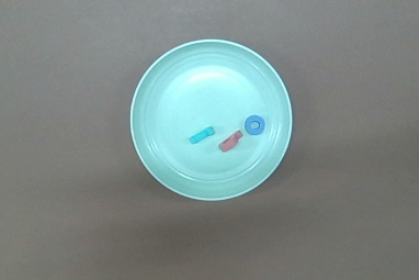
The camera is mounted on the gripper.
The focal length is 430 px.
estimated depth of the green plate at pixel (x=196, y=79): 0.53 meters
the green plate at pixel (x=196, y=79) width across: 0.20 meters
